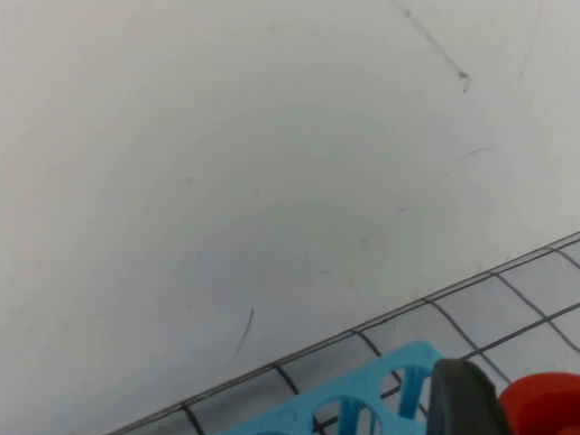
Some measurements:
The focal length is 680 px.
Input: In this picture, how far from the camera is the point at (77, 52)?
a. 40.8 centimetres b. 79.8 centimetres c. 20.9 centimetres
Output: c
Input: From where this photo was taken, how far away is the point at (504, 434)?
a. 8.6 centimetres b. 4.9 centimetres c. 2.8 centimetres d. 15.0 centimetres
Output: a
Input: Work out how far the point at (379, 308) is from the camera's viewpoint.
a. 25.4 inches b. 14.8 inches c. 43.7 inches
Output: b
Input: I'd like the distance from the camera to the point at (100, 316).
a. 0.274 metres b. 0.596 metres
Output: a
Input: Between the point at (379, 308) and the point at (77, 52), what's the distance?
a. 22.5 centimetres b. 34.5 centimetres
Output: a
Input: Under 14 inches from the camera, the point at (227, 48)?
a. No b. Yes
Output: b
